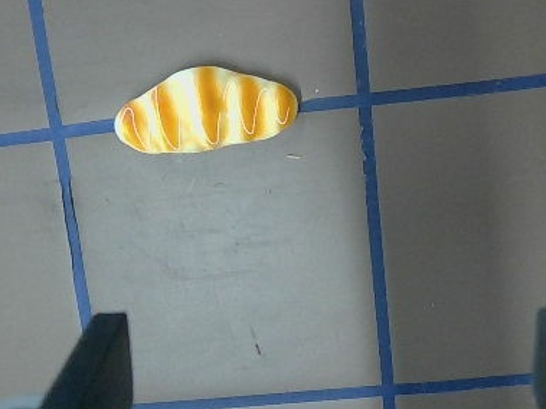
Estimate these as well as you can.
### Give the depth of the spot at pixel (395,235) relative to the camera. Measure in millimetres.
532 mm

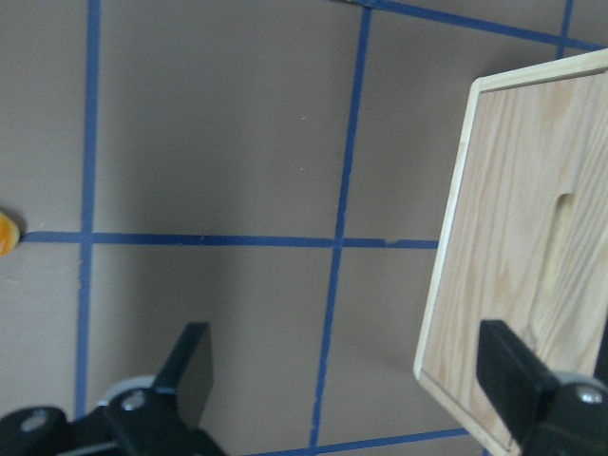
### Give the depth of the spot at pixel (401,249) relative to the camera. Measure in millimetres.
491 mm

